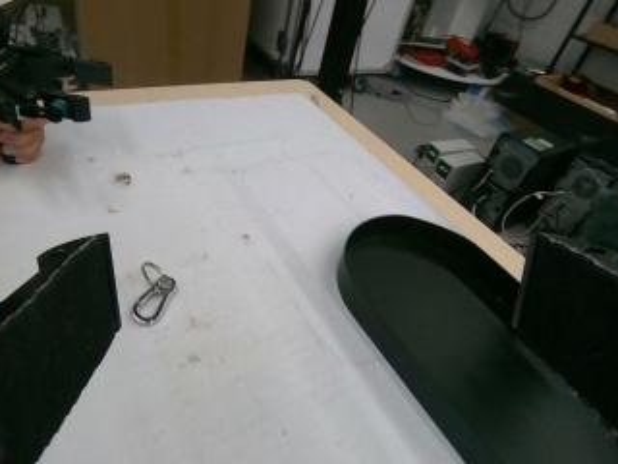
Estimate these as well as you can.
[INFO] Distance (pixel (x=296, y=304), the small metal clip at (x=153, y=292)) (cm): 12.2
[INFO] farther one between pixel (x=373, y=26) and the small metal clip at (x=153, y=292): pixel (x=373, y=26)
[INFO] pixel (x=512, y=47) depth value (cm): 296.7
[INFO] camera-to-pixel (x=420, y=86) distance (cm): 289.3
